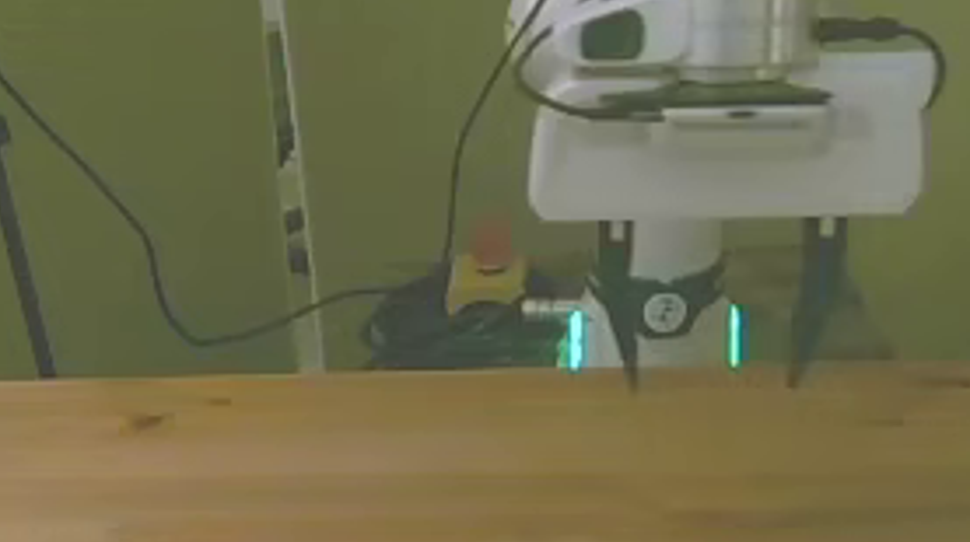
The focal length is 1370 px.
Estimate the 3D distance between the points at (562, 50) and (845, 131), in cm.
14.7
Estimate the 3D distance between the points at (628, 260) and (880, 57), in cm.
15.7
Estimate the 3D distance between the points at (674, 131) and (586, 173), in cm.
4.8
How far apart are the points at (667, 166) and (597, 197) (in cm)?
3.8
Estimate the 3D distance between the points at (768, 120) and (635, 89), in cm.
7.0
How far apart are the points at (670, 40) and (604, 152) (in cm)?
6.6
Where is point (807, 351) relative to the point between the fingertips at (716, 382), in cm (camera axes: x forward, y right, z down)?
-2.3, 4.4, -1.5
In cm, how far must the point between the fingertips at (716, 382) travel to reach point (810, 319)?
6.2
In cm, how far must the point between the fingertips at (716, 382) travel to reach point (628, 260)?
8.9
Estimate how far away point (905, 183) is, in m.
0.681
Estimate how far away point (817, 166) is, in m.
0.681
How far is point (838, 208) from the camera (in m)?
0.690
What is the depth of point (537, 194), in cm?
69.6
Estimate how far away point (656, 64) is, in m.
0.650
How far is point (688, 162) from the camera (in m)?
0.685
